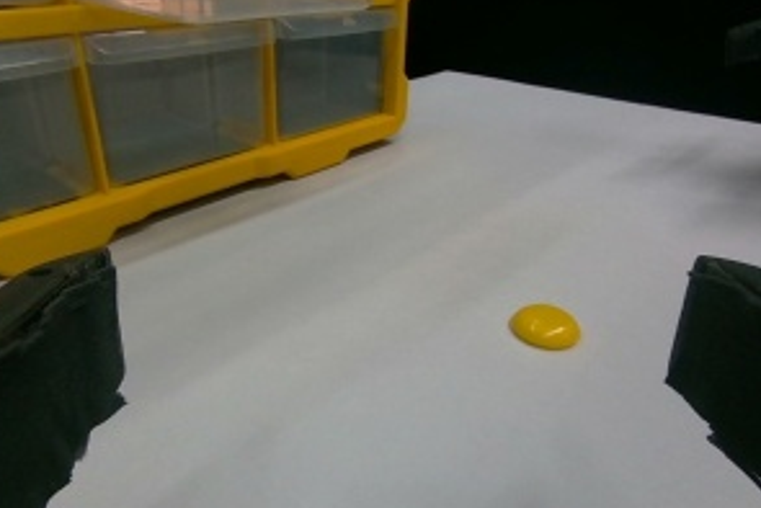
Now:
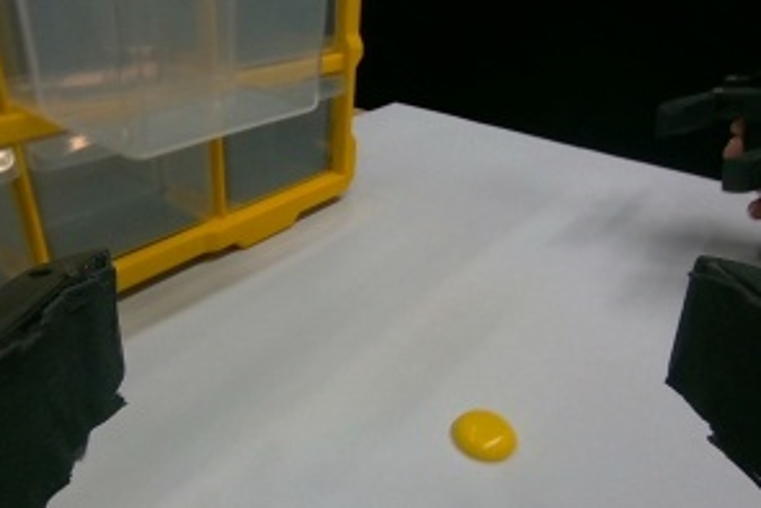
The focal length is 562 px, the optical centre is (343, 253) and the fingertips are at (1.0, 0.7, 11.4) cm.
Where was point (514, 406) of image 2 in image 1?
[578, 303]
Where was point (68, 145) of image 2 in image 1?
[124, 43]
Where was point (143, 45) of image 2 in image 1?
out of view
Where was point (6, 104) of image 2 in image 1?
out of view
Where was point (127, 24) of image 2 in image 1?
out of view
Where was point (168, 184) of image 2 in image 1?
[221, 118]
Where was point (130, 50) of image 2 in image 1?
out of view
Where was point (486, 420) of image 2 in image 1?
[548, 312]
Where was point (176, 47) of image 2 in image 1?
out of view
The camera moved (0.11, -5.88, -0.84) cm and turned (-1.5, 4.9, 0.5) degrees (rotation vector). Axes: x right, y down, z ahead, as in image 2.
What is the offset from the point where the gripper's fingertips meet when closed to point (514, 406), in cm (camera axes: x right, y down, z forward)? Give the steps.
Match in image 1: (578, 303)
Lens distortion: small
Without the rotation = (578, 303) rotated by (1.5, -4.9, -0.5) degrees = (523, 285)
Disparity in y = 285 - 406 = -121 px
Pixels from centre = 285 - 253 = 32 px
Depth = (focal length * move down - pixels from centre * move ahead) / disparity = (562 * (-5.88) - 32 * (-0.84)) / (-121) = (-3304.56 - (-26.88)) / (-121) = -3277.68 / (-121) = 27.1 cm
Right of the camera = (x - centre x) * depth / focal length = (514 - 343) * 27.1 / 562 = 8.2 cm
Down from the camera = (y - centre y) * depth / focal length = (406 - 253) * 27.1 / 562 = 7.4 cm
From the fingertips = (right, down, depth) - fingertips = (8.2, 7.4, 27.1) - (1.0, 0.7, 11.4) = (7.2, 6.7, 15.7) cm
Between the fingers? no
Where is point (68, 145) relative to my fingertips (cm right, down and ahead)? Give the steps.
Match in image 1: (124, 43)
Lens distortion: small
Without the rotation = (124, 43) rotated by (1.5, -4.9, -0.5) degrees = (62, 20)
Disparity in y = 20 - 145 = -125 px
Pixels from centre = 20 - 253 = -233 px
Depth = (focal length * move down - pixels from centre * move ahead) / disparity = (562 * (-5.88) - (-233) * (-0.84)) / (-125) = (-3304.56 - 195.72) / (-125) = -3500.28 / (-125) = 28.0 cm
Right of the camera = (x - centre x) * depth / focal length = (68 - 343) * 28.0 / 562 = -13.7 cm
Down from the camera = (y - centre y) * depth / focal length = (145 - 253) * 28.0 / 562 = -5.4 cm
From the fingertips = (right, down, depth) - fingertips = (-13.7, -5.4, 28.0) - (1.0, 0.7, 11.4) = (-14.7, -6.1, 16.6) cm
Between the fingers? no
